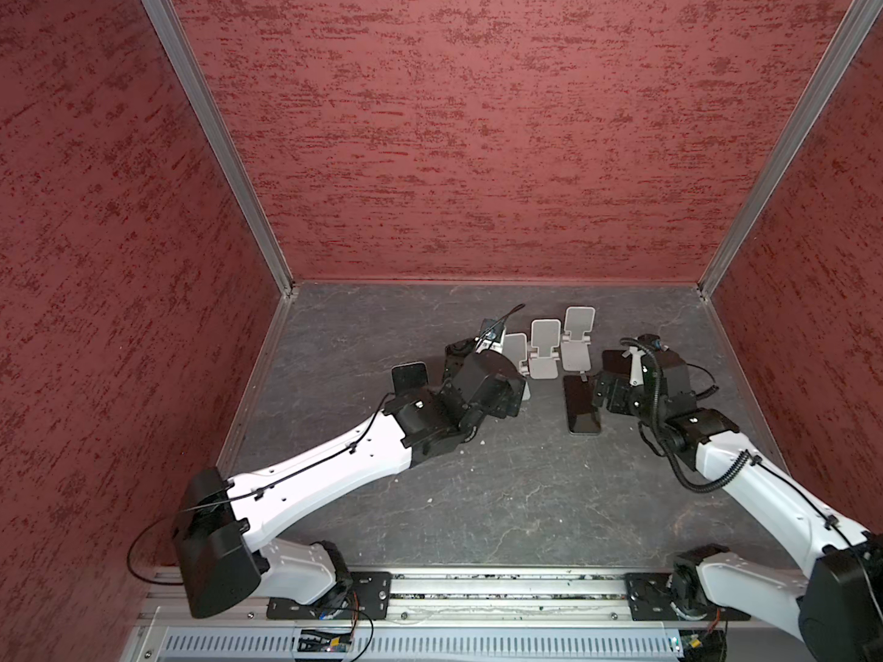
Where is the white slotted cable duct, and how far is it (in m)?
(237, 644), 0.716 m
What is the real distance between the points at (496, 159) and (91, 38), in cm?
68.5
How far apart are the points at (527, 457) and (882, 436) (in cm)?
60.5
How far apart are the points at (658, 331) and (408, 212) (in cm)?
70.2
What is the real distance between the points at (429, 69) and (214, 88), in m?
0.431
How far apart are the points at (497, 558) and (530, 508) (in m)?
0.109
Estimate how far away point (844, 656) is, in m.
0.413
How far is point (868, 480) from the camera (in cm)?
75.8
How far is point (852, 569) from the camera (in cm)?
40.5
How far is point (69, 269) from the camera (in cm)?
60.8
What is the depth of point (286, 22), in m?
0.771
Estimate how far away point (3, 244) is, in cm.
52.1
